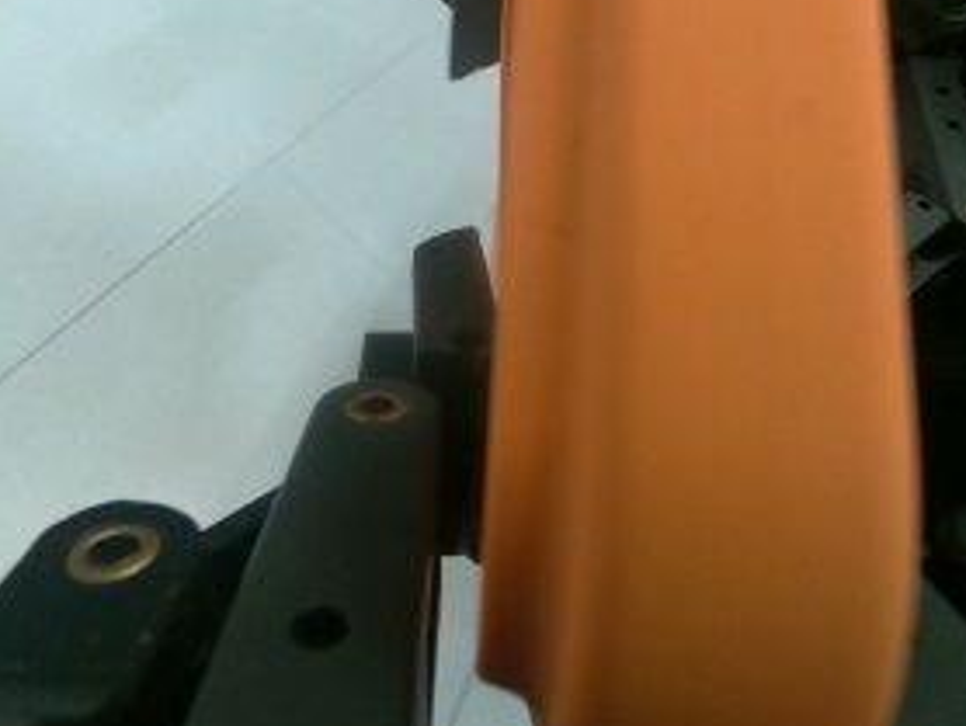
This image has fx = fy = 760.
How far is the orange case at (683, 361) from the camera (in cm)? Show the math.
Physical size ~ 2.9 cm
Endpoints: (498, 361), (908, 361)
Size in the image = 908 - 498 = 410 px
Distance from the camera = focal length * physical size / size in the image = 760 * 2.9 / 410 = 5.4 cm
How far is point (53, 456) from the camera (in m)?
0.20
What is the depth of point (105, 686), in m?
0.05
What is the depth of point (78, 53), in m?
0.28
